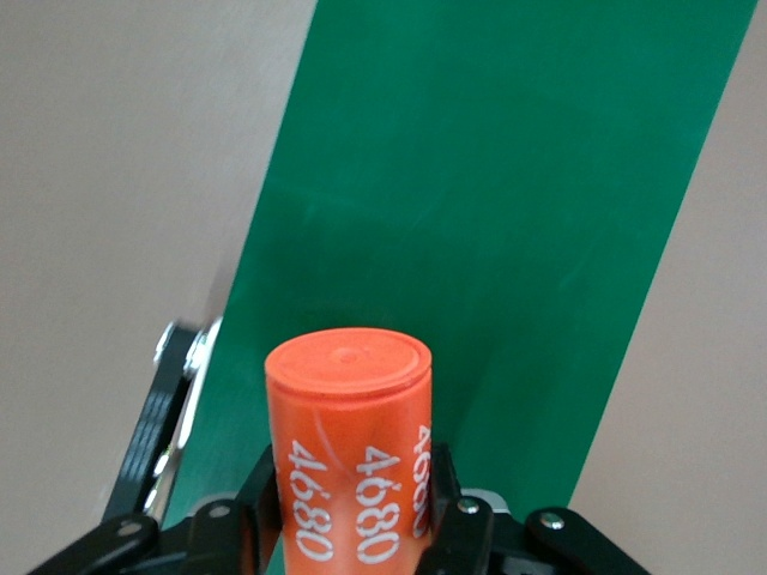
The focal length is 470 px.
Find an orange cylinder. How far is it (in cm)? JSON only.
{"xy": [350, 388], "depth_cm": 11.2}
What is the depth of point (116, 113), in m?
0.217
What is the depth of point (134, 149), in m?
0.220
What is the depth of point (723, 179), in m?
0.248
